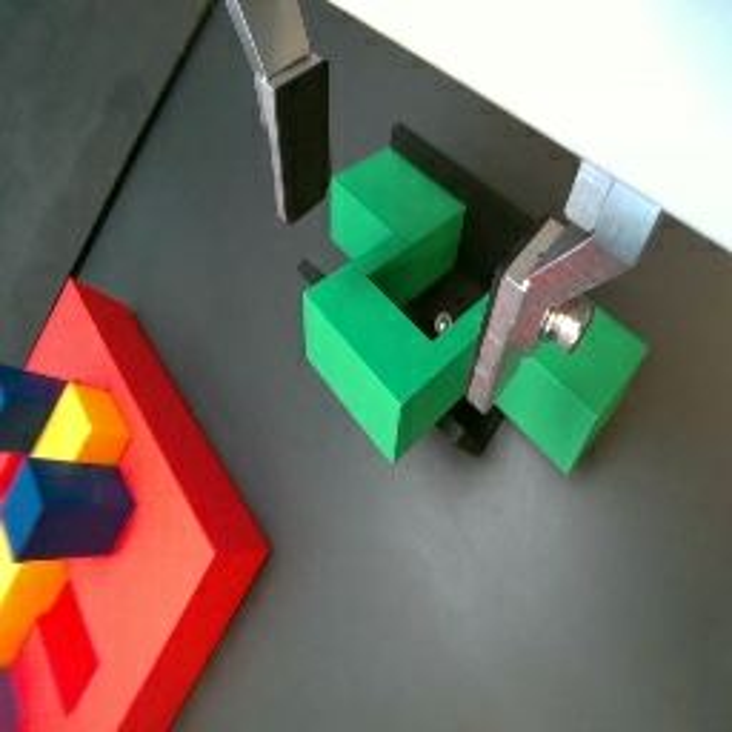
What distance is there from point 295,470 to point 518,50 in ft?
0.820

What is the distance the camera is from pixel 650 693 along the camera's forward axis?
7.58 inches

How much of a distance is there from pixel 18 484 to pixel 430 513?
22.7cm

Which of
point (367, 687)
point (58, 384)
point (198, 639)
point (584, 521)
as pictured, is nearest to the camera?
point (584, 521)

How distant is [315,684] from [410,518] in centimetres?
9.3

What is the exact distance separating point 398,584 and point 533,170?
19.3 centimetres

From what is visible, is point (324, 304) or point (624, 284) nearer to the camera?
point (324, 304)

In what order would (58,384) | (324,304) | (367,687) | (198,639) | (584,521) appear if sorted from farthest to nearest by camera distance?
(58,384), (198,639), (367,687), (584,521), (324,304)

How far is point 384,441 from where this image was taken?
186 mm

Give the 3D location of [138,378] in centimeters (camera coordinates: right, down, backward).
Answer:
(-15.7, 0.5, -31.9)

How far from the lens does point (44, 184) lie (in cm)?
41.9

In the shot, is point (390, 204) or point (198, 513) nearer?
point (390, 204)

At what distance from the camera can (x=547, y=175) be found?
252mm

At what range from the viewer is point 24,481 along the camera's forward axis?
0.241 meters

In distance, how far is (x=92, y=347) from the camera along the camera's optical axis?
1.066ft

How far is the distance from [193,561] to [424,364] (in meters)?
0.162

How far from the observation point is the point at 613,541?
20.8 cm

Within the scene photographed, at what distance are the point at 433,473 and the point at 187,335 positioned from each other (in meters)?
0.219

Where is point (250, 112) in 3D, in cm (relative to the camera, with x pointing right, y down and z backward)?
(-9.0, -16.1, -37.4)

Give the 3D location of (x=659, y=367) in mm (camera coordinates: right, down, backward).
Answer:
(144, -1, -212)

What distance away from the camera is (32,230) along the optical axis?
425mm

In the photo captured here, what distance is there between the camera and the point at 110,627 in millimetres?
270

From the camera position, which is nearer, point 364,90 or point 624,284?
point 624,284
